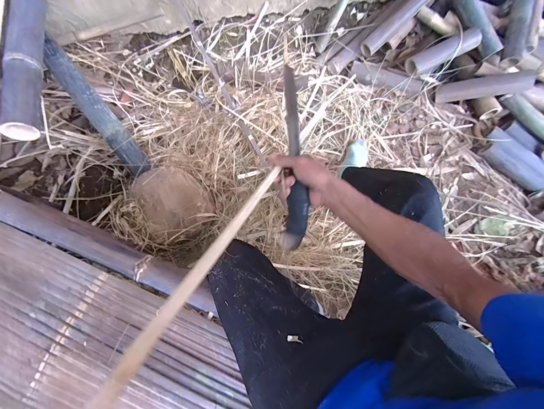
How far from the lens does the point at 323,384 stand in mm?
422

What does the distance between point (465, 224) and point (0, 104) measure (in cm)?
156.8

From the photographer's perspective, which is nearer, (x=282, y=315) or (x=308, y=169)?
(x=308, y=169)

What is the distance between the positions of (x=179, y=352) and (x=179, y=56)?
46.13 inches

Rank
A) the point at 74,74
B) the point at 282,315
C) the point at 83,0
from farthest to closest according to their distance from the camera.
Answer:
the point at 83,0 → the point at 74,74 → the point at 282,315

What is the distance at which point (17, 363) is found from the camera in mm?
504

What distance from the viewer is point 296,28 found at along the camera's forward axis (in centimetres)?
114.0

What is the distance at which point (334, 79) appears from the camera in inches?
44.28

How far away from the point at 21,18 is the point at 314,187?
104.4 centimetres

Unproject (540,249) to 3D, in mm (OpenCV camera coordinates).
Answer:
(1051, 176, 951)

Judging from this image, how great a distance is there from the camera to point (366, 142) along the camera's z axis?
1.022 m

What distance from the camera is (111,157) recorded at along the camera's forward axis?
964 mm

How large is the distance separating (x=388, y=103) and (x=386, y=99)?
20mm

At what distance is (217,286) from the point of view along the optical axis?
503 millimetres

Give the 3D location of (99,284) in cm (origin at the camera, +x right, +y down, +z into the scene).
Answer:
(-39.4, 18.2, 55.7)

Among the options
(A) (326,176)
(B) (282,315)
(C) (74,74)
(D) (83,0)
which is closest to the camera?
(A) (326,176)

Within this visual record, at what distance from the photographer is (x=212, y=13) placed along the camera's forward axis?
1064 mm

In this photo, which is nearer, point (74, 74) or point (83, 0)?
point (74, 74)

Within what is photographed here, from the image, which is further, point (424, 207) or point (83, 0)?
point (83, 0)

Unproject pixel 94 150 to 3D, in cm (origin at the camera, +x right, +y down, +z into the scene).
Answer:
(-68.4, -20.7, 93.6)

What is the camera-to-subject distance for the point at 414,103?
3.595 ft

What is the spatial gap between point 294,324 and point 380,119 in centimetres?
95.8

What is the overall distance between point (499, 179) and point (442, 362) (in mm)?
1022
